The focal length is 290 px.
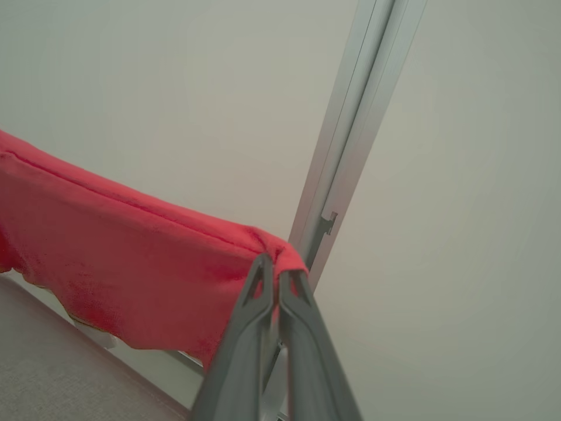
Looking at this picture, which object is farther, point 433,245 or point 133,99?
point 133,99

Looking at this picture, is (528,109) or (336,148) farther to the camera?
(336,148)

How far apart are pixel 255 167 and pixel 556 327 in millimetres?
415

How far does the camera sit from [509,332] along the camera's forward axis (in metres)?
0.332

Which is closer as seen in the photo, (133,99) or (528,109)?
(528,109)

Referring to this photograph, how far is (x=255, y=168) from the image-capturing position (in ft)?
1.438

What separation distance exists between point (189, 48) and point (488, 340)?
1.866 feet

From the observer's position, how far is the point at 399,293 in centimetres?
37.9

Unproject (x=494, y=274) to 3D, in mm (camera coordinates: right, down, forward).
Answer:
(245, 73, 330)

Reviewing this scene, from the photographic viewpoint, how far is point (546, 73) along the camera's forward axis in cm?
28.5

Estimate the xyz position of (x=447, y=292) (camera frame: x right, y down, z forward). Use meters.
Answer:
(0.206, 0.101, 0.354)

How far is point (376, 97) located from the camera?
35.6cm

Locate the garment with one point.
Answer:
[72, 234]

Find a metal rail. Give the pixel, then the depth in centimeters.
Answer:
(353, 122), 37.1 centimeters

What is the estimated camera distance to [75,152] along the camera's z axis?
0.614 metres

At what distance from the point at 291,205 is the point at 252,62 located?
203 millimetres

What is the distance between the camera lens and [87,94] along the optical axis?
564mm

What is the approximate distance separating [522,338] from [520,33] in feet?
1.071

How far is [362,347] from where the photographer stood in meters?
0.415
